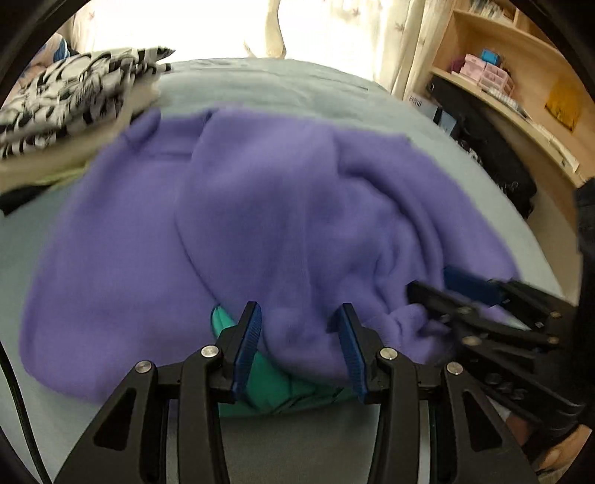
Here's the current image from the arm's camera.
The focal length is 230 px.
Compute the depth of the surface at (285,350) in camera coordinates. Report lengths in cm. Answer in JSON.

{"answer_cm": 9.8}

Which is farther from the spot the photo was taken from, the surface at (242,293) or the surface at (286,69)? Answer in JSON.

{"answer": "surface at (286,69)"}

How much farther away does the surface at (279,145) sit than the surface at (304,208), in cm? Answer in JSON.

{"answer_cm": 2.7}

